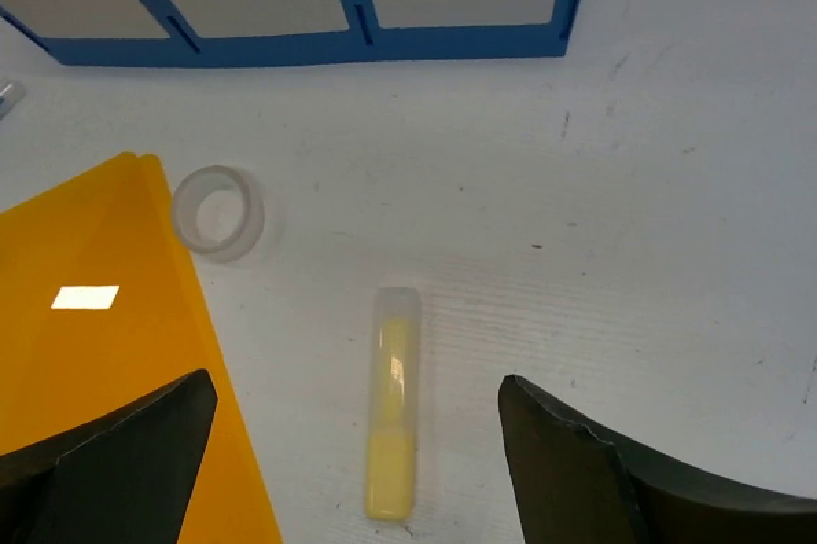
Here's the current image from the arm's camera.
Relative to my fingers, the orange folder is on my left.
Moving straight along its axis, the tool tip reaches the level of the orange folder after 0.101 meters.
